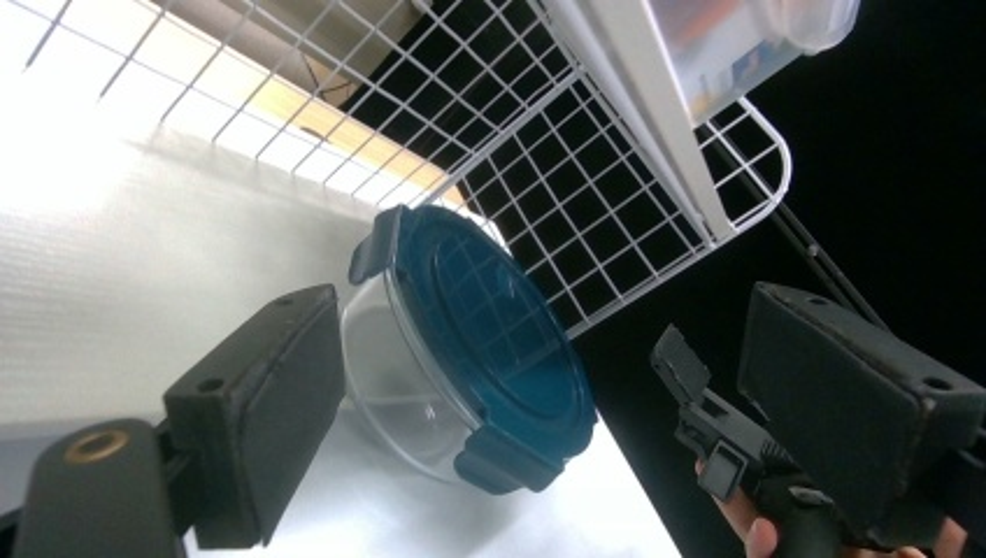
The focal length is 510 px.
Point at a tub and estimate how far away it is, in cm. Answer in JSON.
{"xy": [463, 347], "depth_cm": 21.1}
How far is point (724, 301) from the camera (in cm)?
112.9
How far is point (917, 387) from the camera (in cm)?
6.2
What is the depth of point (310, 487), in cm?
20.5
